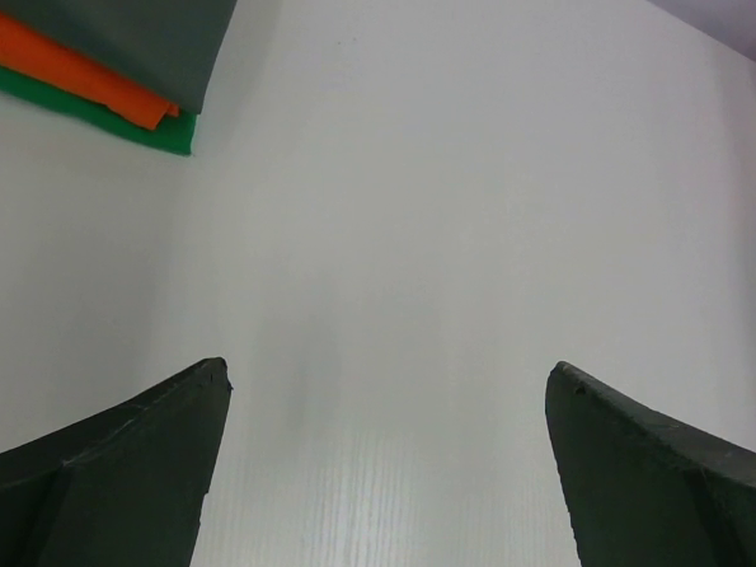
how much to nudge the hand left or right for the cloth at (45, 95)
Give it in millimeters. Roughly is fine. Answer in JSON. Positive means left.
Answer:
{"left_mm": 183}
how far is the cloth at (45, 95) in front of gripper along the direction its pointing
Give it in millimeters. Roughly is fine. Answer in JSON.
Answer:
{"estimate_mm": 195}
